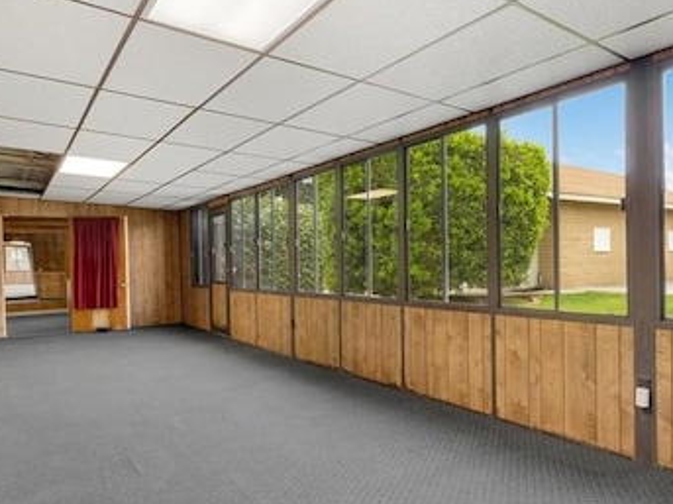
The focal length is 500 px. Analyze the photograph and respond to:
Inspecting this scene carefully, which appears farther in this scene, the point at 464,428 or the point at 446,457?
the point at 464,428

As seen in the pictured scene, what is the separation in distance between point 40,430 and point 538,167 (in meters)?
9.20

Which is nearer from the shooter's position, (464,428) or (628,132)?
(628,132)

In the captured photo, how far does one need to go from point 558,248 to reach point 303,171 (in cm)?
393

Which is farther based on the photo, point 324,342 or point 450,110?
point 324,342

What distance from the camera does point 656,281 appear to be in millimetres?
2628

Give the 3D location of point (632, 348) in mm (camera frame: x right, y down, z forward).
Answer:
(1844, 597, 2772)

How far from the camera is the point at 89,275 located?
10542 mm

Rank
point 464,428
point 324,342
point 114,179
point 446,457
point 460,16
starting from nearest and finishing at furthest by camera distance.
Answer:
point 460,16 < point 446,457 < point 464,428 < point 324,342 < point 114,179

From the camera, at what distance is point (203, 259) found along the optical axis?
10.3 meters

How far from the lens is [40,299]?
15632mm

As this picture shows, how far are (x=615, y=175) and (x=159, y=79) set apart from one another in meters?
16.1

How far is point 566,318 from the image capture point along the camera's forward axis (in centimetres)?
318

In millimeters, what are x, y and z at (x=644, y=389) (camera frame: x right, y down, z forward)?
(1865, 830, 2677)

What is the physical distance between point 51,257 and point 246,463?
15693 millimetres

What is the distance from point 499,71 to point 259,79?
1544 millimetres

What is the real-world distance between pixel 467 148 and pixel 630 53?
5679mm

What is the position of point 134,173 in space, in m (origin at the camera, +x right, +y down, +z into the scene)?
(-2.48, -1.00, 7.02)

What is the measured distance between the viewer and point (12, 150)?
5902 mm

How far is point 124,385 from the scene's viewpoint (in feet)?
18.7

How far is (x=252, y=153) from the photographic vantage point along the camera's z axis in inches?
221

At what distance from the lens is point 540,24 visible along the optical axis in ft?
7.95

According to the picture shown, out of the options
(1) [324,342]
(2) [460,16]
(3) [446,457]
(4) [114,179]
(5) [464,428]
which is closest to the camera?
(2) [460,16]
